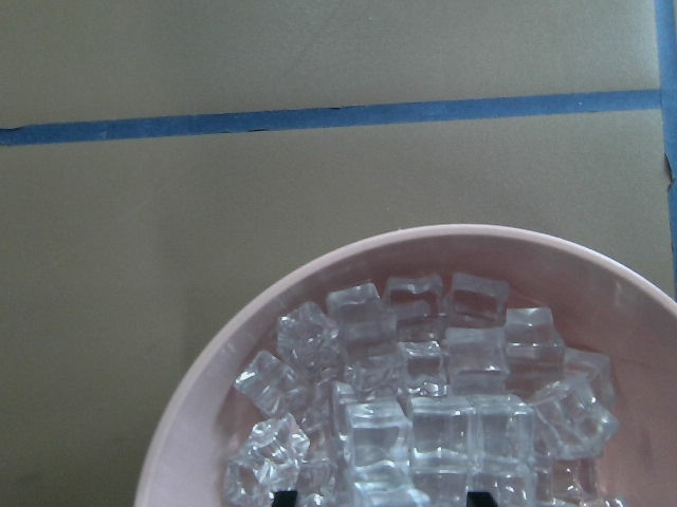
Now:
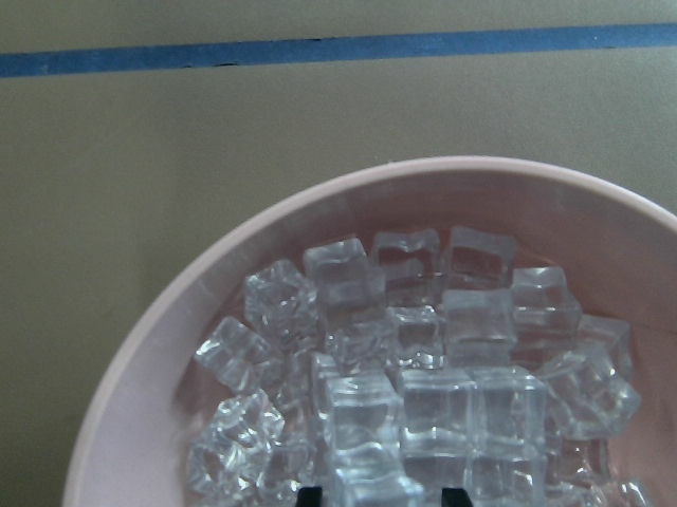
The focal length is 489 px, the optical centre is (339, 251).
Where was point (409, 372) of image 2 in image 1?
[417, 399]
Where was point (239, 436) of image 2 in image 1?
[271, 454]
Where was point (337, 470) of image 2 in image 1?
[356, 484]
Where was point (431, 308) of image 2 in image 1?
[436, 343]
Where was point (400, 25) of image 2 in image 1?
[408, 95]
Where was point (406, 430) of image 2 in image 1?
[415, 450]
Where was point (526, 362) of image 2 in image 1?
[520, 391]
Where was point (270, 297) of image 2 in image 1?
[299, 334]
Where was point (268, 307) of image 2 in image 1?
[297, 343]
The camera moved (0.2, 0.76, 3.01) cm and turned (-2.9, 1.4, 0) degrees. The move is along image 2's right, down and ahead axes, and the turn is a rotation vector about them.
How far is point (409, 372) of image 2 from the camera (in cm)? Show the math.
In image 1: (417, 399)
Lens distortion: small
Corrected for the turn = (417, 399) rotated by (2.9, -1.4, 0) degrees = (404, 372)
Parallax in x = 404 − 409 = -5 px, too small to triangulate
Depth ≈ 16.7 cm
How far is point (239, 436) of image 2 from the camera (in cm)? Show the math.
In image 1: (271, 454)
Lens distortion: small
Corrected for the turn = (271, 454) rotated by (2.9, -1.4, 0) degrees = (260, 426)
Parallax in x = 260 − 239 = 21 px
Pixels from centre = 260 − 339 = -79 px
Depth = (focal length × move right − pixels from centre × move ahead) / parallax = (489 × 0.2 − (-79) × 3.01) / 21 = (97.8 − (-237.79)) / 21 = 335.59 / 21 = 16.0 cm
